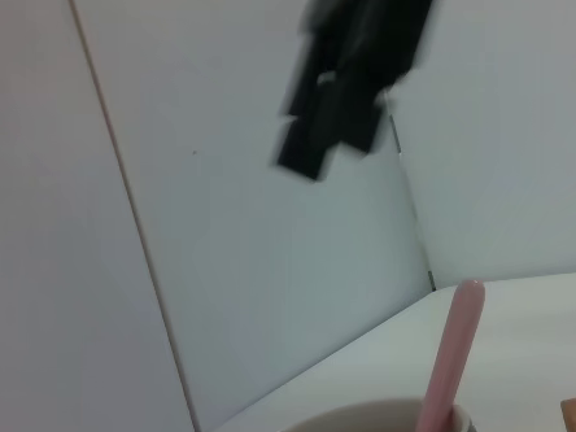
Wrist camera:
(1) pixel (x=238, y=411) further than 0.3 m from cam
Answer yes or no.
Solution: yes
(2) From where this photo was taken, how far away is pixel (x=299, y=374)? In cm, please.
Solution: approx. 66.1 cm
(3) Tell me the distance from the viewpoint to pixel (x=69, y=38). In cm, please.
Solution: approx. 54.0 cm
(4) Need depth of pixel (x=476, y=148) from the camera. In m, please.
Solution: approx. 0.780 m
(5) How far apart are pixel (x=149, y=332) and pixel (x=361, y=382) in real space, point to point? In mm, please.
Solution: approx. 166 mm
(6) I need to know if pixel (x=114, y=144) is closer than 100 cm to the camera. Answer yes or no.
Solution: yes
